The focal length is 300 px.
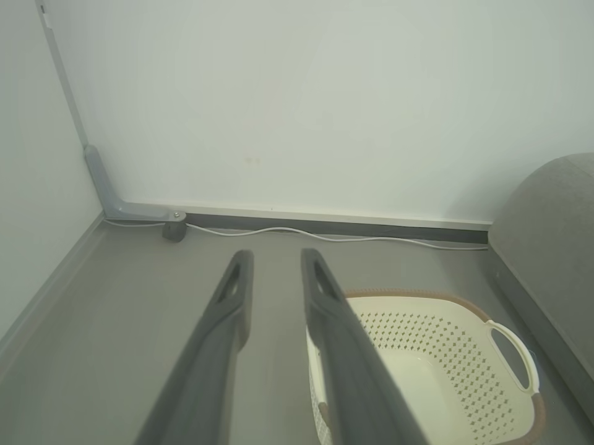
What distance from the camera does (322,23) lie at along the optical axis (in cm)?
57.4

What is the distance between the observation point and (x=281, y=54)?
606 millimetres

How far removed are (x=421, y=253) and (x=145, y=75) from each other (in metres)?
0.808

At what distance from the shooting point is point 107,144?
0.716 metres

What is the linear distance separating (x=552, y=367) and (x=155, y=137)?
0.983m

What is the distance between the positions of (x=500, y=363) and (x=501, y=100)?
1.765 feet

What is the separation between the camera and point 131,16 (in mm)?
558

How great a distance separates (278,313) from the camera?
64.3 cm

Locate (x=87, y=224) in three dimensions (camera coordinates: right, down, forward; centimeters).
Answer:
(-50.7, 0.3, 70.3)

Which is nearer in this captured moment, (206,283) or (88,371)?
(88,371)

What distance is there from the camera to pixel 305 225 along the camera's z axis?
859 millimetres

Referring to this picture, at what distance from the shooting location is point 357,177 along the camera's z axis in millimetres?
779

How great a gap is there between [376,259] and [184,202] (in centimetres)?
54.8

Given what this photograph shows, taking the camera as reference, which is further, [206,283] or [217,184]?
[217,184]

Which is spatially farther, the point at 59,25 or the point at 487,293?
the point at 487,293

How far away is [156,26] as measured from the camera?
57.0 centimetres

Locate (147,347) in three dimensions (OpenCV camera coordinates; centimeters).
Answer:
(-28.7, 24.2, 55.7)

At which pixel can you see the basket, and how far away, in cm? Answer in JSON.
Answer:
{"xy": [413, 295], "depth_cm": 51.5}
